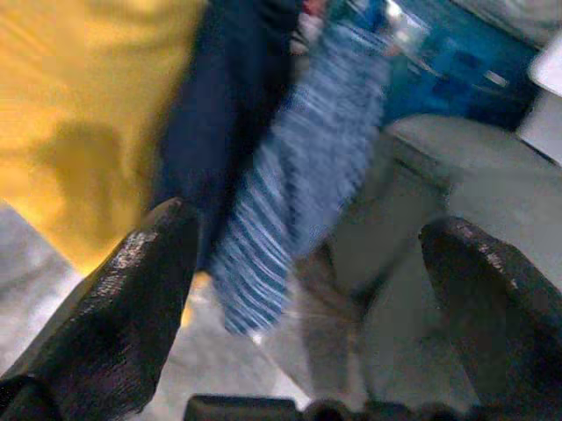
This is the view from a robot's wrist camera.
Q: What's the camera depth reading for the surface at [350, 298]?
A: 0.936m.
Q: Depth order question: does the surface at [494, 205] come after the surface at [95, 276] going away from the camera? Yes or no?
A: Yes
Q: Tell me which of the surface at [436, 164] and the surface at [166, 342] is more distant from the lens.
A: The surface at [436, 164], by depth.
